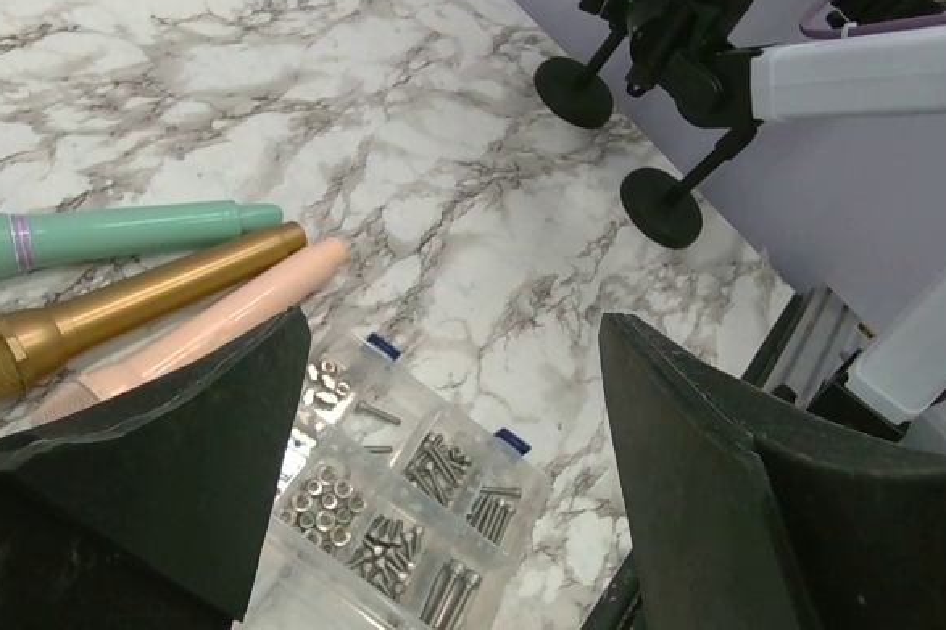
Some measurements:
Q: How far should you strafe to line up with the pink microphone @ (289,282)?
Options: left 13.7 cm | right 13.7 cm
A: left 13.7 cm
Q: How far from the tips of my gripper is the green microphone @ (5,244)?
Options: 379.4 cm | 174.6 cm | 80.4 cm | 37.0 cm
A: 37.0 cm
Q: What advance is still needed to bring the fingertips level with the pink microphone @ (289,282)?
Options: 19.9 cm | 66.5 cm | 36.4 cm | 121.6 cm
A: 19.9 cm
